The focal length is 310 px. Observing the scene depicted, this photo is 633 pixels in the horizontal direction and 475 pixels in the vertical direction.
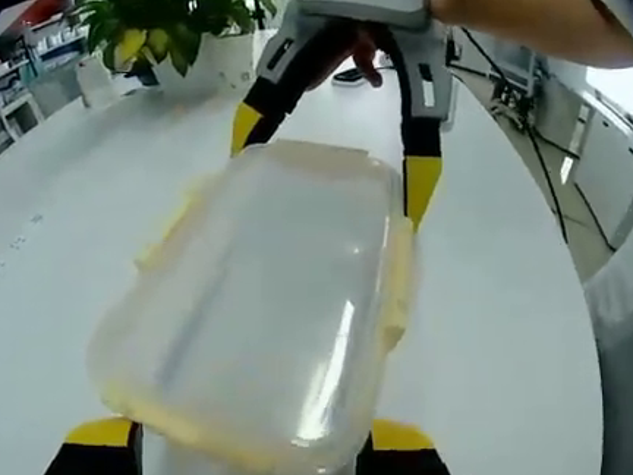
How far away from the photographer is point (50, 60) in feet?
9.39

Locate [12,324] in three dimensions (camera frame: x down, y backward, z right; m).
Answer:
(0.068, -0.162, -0.259)

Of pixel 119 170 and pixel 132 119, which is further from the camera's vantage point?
pixel 132 119

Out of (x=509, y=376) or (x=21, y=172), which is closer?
(x=509, y=376)

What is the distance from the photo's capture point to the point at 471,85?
3222 millimetres

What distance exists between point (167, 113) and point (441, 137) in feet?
1.43

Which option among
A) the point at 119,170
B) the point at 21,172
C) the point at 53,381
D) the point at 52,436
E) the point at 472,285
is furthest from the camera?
the point at 21,172

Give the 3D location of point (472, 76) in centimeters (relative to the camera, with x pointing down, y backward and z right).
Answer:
(-226.8, -353.5, 229.0)

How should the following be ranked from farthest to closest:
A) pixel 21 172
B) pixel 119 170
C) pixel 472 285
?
pixel 21 172 → pixel 119 170 → pixel 472 285

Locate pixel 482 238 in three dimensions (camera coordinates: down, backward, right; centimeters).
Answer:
(-0.4, -25.3, 15.2)

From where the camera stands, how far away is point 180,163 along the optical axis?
0.33 m

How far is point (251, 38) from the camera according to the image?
0.45m

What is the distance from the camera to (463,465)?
4.90 inches

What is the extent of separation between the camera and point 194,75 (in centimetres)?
46.6

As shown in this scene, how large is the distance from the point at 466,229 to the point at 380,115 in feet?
0.81

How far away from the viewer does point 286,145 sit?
0.621 feet

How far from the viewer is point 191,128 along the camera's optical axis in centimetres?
40.5

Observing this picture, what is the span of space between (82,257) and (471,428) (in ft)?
1.08

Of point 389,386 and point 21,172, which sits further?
point 21,172

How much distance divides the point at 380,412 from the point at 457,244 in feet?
0.51

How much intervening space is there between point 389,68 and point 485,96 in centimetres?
324.4

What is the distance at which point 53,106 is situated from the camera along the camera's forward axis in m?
1.31

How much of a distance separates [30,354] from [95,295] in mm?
77
